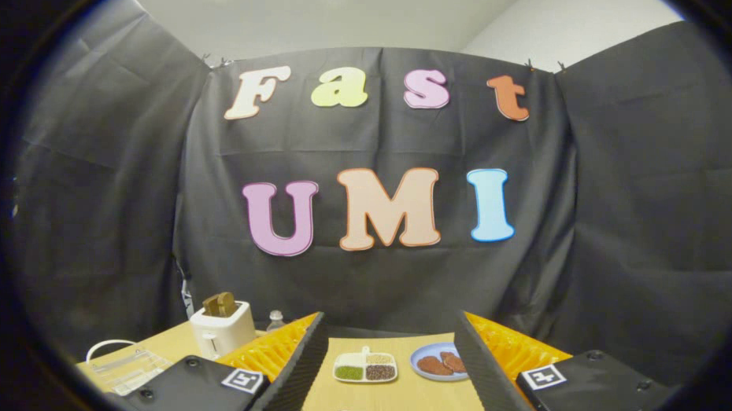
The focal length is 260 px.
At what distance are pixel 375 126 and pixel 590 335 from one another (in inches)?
49.73

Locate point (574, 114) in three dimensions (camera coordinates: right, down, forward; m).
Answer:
(0.905, -0.488, 0.792)

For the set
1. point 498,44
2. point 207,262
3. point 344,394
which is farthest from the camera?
point 498,44

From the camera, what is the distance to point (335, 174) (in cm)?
91.0

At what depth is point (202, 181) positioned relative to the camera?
911mm

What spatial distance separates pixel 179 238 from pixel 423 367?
105.3 centimetres

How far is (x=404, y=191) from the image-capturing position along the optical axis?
882 mm

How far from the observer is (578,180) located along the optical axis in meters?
0.796

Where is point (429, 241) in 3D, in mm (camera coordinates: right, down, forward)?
(213, 140, 846)

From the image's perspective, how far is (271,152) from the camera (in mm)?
935

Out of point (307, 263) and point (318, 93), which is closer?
point (307, 263)

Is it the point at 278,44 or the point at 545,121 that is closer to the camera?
the point at 545,121

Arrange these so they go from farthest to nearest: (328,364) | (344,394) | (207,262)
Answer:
(207,262) → (328,364) → (344,394)

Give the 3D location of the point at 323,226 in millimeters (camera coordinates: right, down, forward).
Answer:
(-149, 83, 883)

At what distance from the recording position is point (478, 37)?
5.038 feet

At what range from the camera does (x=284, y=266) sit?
0.872m

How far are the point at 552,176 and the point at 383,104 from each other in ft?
2.444

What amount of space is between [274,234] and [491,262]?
0.783m

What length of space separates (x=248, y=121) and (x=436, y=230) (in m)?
0.904

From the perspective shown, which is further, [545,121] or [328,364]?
[545,121]

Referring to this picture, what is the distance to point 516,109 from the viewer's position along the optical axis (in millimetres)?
912

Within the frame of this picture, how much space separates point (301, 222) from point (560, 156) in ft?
3.491

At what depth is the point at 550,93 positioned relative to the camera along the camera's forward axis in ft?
2.887
